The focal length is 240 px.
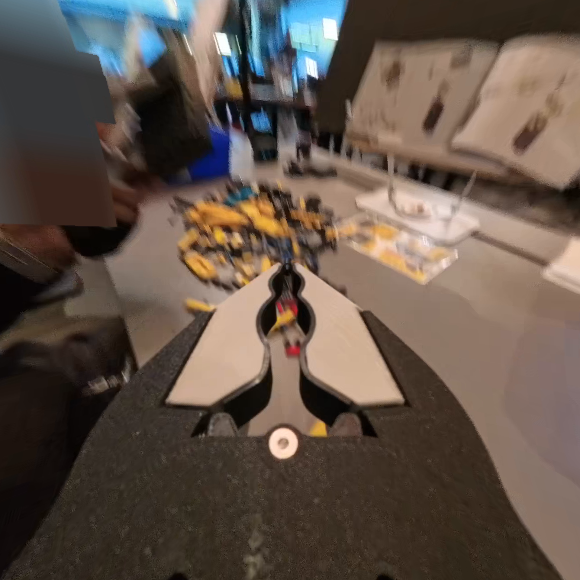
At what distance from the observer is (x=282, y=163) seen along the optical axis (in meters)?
0.753

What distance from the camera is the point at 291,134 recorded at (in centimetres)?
343.6

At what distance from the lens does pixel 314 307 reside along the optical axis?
3.89 inches

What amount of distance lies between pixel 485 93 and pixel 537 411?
0.394m

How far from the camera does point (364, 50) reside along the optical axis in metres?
0.426

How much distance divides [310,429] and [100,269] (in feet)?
1.261

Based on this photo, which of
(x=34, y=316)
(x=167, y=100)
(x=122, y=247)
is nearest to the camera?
(x=167, y=100)

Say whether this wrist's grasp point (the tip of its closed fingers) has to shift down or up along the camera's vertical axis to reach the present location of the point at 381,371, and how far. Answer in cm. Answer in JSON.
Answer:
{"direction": "down", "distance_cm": 3.9}

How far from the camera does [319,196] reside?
57.2cm

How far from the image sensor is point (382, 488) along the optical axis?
0.150ft

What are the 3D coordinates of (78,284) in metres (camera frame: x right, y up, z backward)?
(-0.305, 0.008, -0.352)

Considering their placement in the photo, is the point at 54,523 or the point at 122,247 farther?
the point at 122,247

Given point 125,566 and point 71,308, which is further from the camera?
point 71,308

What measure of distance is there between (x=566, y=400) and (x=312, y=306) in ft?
0.968

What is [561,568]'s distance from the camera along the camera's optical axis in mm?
147

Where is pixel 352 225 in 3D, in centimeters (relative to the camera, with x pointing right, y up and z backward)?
(12.1, 12.4, -46.9)

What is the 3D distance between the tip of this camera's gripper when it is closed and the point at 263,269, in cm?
18.6

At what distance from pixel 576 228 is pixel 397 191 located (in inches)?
111.28

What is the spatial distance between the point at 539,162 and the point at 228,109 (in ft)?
12.354

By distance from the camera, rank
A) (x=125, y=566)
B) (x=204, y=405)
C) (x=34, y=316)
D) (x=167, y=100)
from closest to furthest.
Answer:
1. (x=125, y=566)
2. (x=204, y=405)
3. (x=167, y=100)
4. (x=34, y=316)

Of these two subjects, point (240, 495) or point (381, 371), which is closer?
point (240, 495)

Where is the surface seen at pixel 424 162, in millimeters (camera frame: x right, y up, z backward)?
(223, 211, -404)

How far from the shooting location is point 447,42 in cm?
35.7

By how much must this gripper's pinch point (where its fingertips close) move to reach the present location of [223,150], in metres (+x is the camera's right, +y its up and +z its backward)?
(-0.164, 0.332, -0.451)

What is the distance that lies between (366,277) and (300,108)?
2.679 meters

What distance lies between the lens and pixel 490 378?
239 millimetres

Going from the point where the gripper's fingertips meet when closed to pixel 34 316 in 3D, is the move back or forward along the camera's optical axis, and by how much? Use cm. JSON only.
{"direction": "forward", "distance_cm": 14.5}
